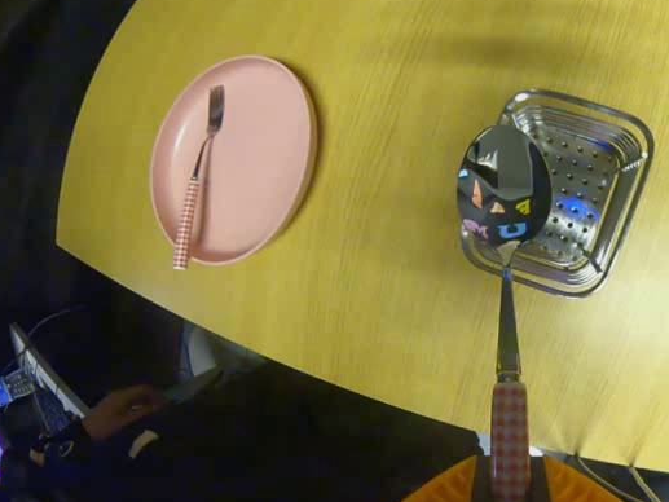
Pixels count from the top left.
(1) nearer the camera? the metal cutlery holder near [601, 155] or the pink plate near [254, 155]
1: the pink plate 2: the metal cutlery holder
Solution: 2: the metal cutlery holder
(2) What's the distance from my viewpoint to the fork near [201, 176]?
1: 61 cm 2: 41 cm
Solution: 2: 41 cm
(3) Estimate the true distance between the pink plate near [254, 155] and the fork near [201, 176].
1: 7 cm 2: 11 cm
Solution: 1: 7 cm
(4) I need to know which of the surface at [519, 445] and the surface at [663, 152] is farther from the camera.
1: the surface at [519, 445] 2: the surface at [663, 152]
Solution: 2: the surface at [663, 152]
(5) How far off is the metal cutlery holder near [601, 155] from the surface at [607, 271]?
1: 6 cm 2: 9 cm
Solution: 2: 9 cm
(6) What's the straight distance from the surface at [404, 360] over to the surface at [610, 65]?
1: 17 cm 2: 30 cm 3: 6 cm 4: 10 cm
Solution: 2: 30 cm
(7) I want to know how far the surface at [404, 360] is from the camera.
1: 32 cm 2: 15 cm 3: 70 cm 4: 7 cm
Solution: 1: 32 cm
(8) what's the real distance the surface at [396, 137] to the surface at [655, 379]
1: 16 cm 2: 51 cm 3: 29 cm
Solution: 3: 29 cm
